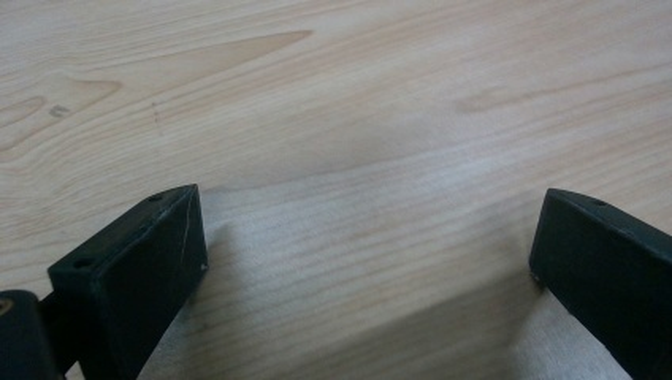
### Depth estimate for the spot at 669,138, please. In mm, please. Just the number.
112

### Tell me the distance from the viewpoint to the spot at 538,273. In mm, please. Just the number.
90

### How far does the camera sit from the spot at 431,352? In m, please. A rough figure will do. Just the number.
0.09

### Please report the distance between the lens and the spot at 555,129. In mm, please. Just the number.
114

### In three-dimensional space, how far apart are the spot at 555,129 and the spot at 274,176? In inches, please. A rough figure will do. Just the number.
4

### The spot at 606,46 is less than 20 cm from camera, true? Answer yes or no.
yes

